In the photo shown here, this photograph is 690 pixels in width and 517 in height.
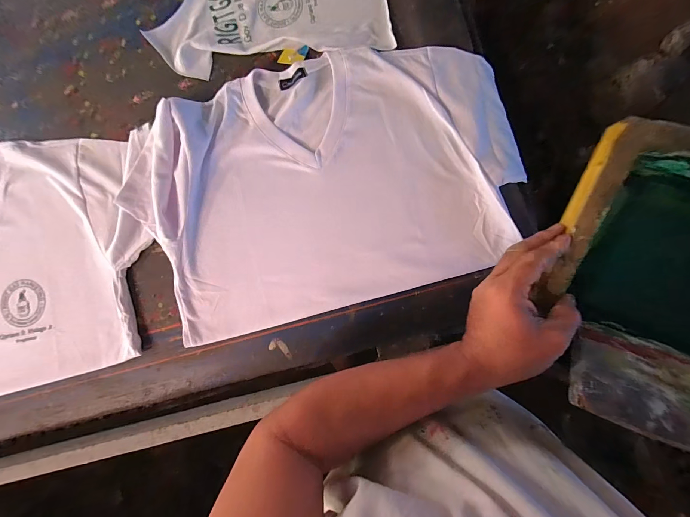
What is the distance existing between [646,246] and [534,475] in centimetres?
27.7

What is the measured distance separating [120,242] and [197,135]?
20.4 cm

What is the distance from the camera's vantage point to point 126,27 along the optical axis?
19.41 inches

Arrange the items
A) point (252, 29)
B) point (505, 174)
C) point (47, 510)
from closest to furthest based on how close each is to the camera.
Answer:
point (505, 174) → point (252, 29) → point (47, 510)

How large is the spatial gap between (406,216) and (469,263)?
11.4 cm

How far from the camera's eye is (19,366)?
463mm

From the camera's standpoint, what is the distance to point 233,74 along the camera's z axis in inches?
18.97

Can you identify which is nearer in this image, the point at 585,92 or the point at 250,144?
the point at 250,144

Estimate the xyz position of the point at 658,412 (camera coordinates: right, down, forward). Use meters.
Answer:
(0.294, 0.145, 0.275)

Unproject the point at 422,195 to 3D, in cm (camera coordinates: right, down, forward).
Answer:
(11.7, -9.5, 44.0)

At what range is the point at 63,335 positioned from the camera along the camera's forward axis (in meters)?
0.46

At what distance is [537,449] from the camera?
0.960 ft

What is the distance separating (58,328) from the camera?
0.47 metres

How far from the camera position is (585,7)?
1.16 m

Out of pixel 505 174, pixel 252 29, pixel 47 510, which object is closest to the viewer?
pixel 505 174

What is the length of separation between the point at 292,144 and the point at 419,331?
1.127 ft

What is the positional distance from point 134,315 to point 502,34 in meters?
1.88

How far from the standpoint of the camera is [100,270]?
460mm

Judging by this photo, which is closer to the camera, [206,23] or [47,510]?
[206,23]

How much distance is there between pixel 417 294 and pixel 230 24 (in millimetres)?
522

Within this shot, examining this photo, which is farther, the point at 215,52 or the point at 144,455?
the point at 144,455

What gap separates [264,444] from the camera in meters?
0.29

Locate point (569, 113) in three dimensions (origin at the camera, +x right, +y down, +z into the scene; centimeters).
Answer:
(101.6, -65.8, 132.9)
